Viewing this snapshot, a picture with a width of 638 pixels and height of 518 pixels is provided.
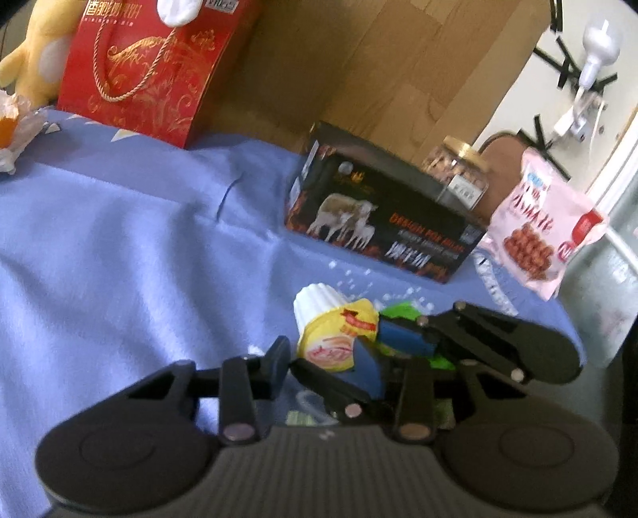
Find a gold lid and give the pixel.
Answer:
(466,153)

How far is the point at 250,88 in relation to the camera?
353mm

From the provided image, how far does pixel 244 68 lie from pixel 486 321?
1.368 feet

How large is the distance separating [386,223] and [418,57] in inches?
11.55

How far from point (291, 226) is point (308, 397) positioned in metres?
0.156

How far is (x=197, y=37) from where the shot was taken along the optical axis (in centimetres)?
20.5

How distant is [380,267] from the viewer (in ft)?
0.946

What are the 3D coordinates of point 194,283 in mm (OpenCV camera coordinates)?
(-79, 6, 167)

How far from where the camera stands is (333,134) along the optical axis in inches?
11.84

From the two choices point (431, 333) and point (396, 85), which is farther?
point (396, 85)

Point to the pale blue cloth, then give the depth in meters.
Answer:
(119, 239), 0.160 meters

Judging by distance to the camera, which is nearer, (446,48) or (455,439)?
(455,439)

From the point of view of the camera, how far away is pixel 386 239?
0.911 ft

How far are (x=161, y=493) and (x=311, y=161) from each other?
0.242 meters

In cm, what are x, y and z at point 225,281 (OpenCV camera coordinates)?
(-6.5, 0.5, 18.3)

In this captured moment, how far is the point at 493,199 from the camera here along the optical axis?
0.499 metres

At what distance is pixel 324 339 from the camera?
0.469ft

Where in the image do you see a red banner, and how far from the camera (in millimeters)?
[360,322], 151 millimeters

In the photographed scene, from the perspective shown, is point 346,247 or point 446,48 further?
point 446,48

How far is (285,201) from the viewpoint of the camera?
0.297 m
